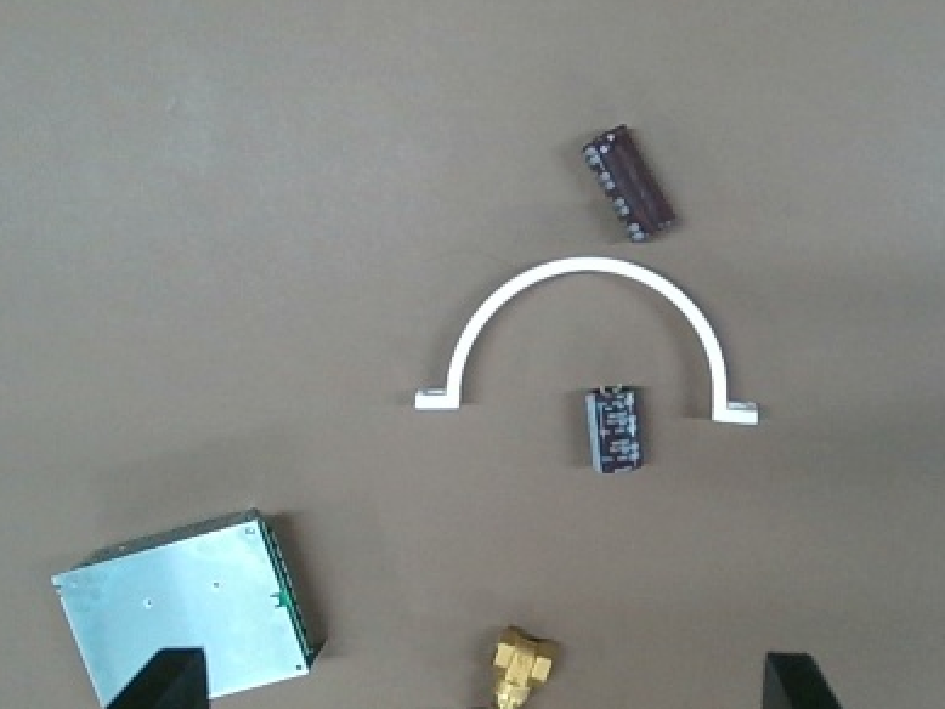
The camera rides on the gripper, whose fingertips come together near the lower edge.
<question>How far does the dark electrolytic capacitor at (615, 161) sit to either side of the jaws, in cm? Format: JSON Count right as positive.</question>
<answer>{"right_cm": 5}</answer>
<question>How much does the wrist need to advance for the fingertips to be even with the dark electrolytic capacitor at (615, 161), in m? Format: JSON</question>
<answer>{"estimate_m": 0.37}</answer>
